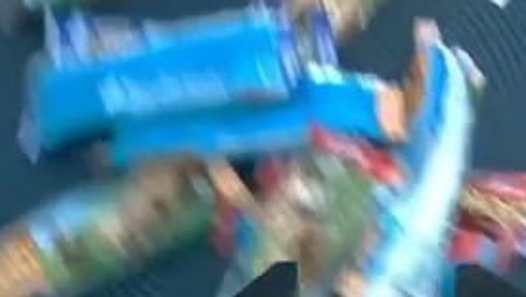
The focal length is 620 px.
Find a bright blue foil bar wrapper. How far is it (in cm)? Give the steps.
Position in the image: (347, 102)
Endpoints: (118, 128), (402, 99)
Span in the image = √((402 − 118)² + (128 − 99)²) = 285 px
True span ≈ 12.1 cm
Depth = focal length × true span ÷ span in the image = 620 × 12.1 ÷ 285 = 26.3 cm
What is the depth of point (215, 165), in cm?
26.7
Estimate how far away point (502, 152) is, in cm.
28.4
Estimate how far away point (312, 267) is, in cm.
22.6
